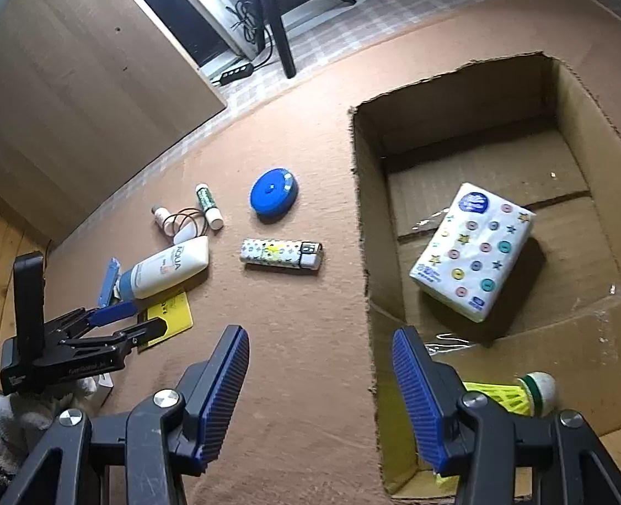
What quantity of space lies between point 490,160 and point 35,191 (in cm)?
74.8

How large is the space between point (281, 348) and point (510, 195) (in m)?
0.200

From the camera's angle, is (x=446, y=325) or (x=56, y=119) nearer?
(x=446, y=325)

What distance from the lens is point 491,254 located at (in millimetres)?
169

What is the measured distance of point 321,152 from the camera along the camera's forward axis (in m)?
0.312

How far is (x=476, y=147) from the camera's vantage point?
0.743 feet

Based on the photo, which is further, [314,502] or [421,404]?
[314,502]

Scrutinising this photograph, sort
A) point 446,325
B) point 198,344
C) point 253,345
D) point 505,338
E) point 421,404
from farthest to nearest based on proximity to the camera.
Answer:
point 198,344
point 253,345
point 446,325
point 505,338
point 421,404

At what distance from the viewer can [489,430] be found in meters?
0.060

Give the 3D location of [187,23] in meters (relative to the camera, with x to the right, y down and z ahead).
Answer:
(-0.206, -0.377, 0.440)

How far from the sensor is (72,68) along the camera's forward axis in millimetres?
353

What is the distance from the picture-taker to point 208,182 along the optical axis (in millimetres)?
386

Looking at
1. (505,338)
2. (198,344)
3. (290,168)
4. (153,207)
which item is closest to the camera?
(505,338)

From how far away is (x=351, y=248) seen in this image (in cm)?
25.5

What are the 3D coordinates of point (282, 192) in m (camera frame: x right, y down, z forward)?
(-0.025, -0.053, 0.296)

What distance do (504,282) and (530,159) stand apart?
10.4cm

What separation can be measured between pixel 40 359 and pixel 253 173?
274 mm

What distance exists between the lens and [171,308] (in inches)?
13.03

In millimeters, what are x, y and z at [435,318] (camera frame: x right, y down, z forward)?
(78, 41, 199)

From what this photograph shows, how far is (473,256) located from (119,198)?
55.5 cm

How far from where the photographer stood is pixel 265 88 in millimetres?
420

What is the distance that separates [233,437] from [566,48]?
47.0 centimetres

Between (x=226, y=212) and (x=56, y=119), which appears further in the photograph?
(x=56, y=119)
